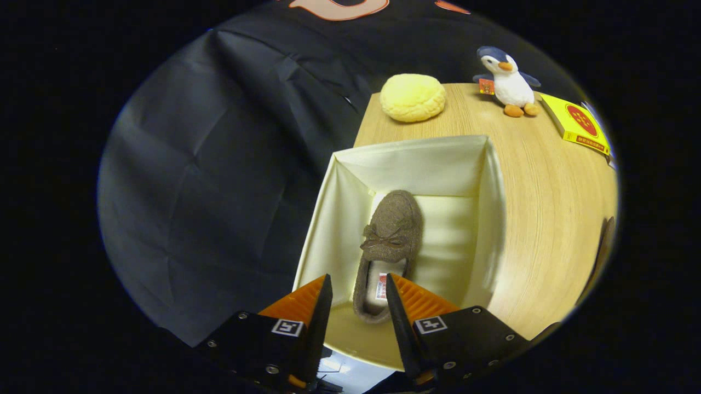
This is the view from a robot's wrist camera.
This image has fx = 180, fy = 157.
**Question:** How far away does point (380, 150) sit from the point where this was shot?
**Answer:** 8.2in

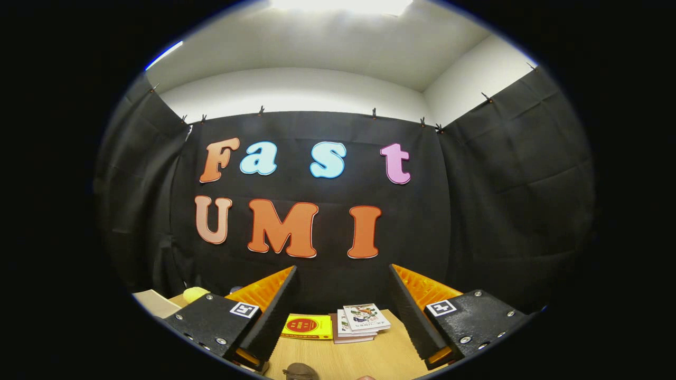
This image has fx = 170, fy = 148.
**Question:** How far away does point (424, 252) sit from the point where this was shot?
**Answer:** 33.8in

